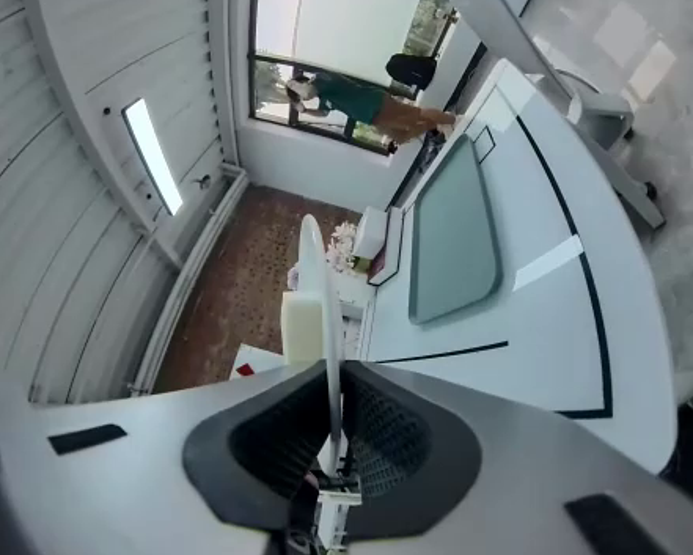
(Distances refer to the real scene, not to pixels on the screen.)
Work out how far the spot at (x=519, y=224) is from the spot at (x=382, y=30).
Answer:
A string stretched from the spot at (x=519, y=224) to the spot at (x=382, y=30) would measure 294.1 cm.
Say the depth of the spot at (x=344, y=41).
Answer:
The spot at (x=344, y=41) lies at roughly 191.3 cm from the camera.
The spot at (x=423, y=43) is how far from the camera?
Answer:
Measured from the camera, the spot at (x=423, y=43) is 178.0 cm away.
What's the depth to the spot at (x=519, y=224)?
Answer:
The camera sees the spot at (x=519, y=224) at a depth of 25.9 cm.
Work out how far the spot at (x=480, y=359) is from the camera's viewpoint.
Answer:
The camera is separated from the spot at (x=480, y=359) by 28.0 cm.
